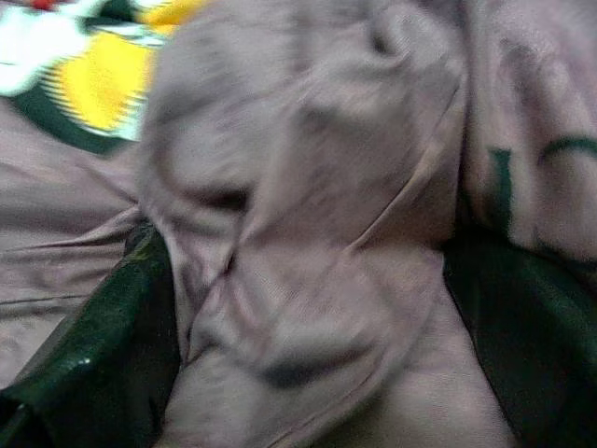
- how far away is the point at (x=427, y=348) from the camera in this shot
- 8.2 cm.
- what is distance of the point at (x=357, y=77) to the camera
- 7.1 cm.
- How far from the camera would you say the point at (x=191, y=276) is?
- 7.9 cm.
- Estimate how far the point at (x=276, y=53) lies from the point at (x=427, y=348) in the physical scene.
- 7.0 cm.
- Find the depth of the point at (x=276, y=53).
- 7.7 cm.
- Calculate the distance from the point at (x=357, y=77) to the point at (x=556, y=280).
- 5.1 cm.
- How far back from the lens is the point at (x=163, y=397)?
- 7.1 cm.
